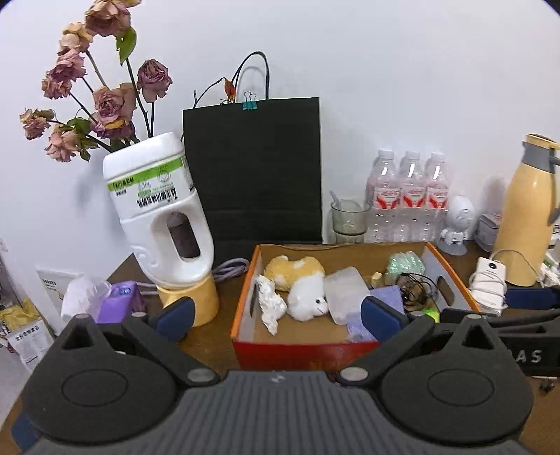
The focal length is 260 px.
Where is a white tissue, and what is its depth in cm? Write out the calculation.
Pixel: (273, 305)
Opposite edges: (260, 306), (285, 302)
Span in pixels = √((285 - 260)² + (306 - 302)²) = 25 px
Physical span ≈ 3.7 cm
Depth = focal length · physical span / span in pixels = 260 · 3.7 / 25 = 38.5 cm
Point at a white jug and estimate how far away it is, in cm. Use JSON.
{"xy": [148, 179], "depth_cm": 28.5}
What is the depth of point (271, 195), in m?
0.468
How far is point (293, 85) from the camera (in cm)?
47.0
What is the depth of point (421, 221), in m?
0.528
